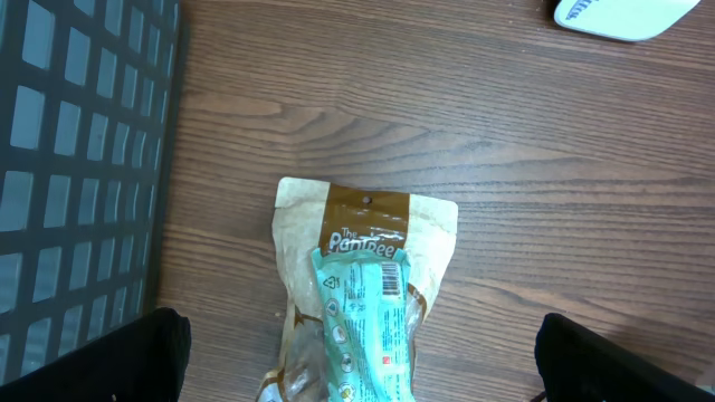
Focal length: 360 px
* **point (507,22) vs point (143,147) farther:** point (507,22)
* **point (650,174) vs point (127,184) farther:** point (650,174)
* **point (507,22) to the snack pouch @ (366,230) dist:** 22 cm
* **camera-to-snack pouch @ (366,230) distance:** 29 cm
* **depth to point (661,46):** 31 cm
